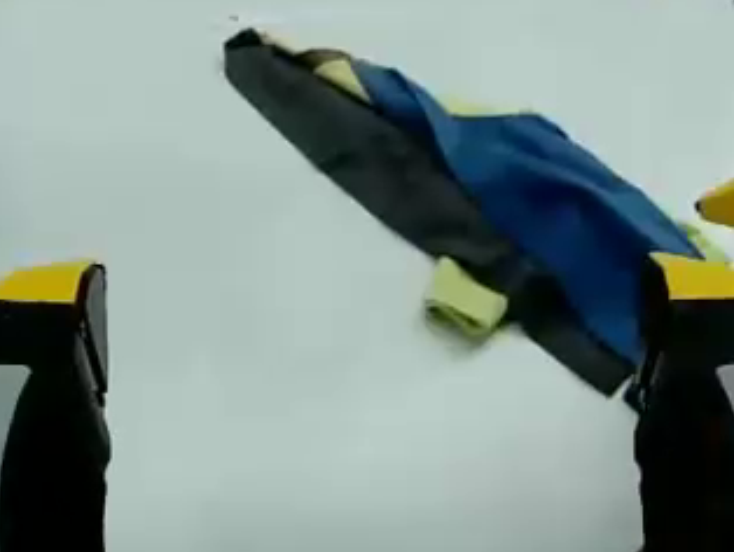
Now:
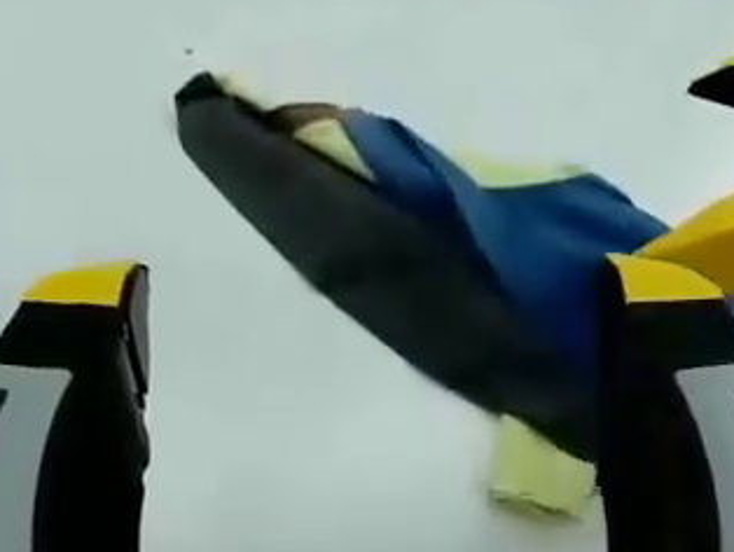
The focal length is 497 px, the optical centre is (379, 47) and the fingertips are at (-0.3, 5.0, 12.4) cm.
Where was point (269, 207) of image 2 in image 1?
[295, 122]
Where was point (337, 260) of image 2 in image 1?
[339, 154]
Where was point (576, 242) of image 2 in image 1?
[519, 157]
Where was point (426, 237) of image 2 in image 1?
[407, 144]
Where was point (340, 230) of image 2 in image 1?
[345, 137]
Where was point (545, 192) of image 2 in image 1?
[501, 122]
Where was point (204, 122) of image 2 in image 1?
[247, 63]
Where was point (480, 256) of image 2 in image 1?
[442, 159]
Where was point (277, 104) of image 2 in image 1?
[303, 49]
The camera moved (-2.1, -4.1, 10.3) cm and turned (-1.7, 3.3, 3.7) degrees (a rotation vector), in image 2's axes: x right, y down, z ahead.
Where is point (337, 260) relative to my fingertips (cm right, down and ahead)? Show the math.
Same point in image 1: (339, 154)
Lens distortion: too large to triangulate
Depth ≈ 23.6 cm
Right of the camera ≈ -2.1 cm
Down from the camera ≈ 10.8 cm
From the fingertips = (right, down, depth) − fingertips = (-2.1, 10.8, 23.6) − (-0.3, 5.0, 12.4) = (-1.8, 5.8, 11.2) cm
Would the fingertips close on that exact spot? no
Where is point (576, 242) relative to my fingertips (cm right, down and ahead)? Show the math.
Same point in image 1: (519, 157)
Lens distortion: too large to triangulate
Depth ≈ 23.1 cm
Right of the camera ≈ 10.3 cm
Down from the camera ≈ 10.2 cm
From the fingertips = (right, down, depth) − fingertips = (10.3, 10.2, 23.1) − (-0.3, 5.0, 12.4) = (10.6, 5.2, 10.7) cm
Would the fingertips close on that exact spot? no
